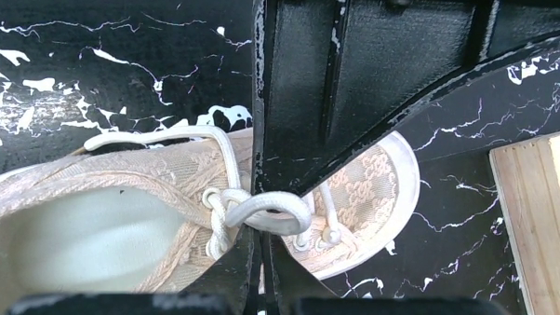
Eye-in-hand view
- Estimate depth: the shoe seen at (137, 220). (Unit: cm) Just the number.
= 15.9
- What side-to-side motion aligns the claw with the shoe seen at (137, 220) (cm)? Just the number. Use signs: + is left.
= 5.5
